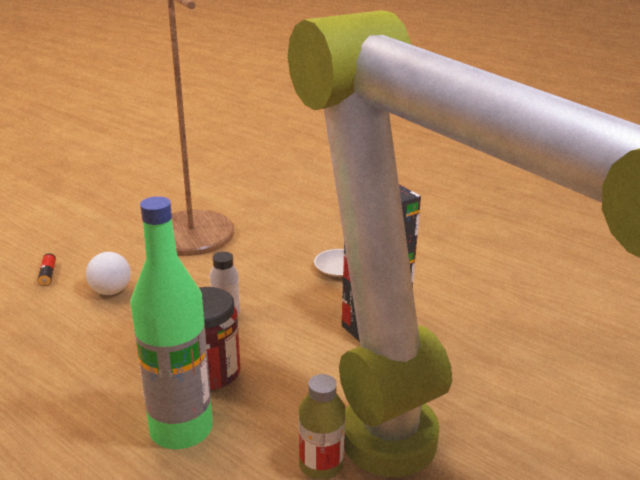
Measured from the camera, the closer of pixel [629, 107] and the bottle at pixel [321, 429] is the bottle at pixel [321, 429].
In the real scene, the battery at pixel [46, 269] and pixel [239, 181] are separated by forty-eight centimetres, point to point.
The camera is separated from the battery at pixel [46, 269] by one hundred eleven centimetres.
